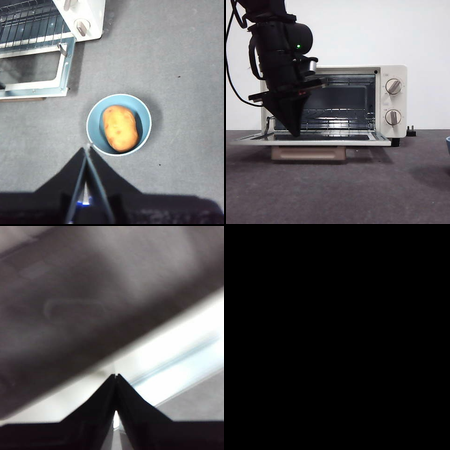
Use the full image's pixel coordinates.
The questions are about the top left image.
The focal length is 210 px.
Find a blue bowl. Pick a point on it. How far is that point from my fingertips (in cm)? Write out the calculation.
Where the fingertips would meet: at (87, 151), depth: about 13.4 cm
Blue bowl: at (96, 125), depth: about 42.6 cm
Forward = object depth - fingertip depth = 42.6 - 13.4 = 29.2 cm
Right of the fingertips: about 1.7 cm
Down from the fingertips: about 0.3 cm
Distance = sqrt(forward^2 + right^2 + down^2) = sqrt(29.2^2 + 1.7^2 + 0.3^2) = 29.3 cm
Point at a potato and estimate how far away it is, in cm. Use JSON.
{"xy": [120, 127], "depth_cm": 37.6}
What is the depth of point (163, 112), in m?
0.420
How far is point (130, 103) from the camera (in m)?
0.412
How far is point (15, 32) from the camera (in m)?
0.582
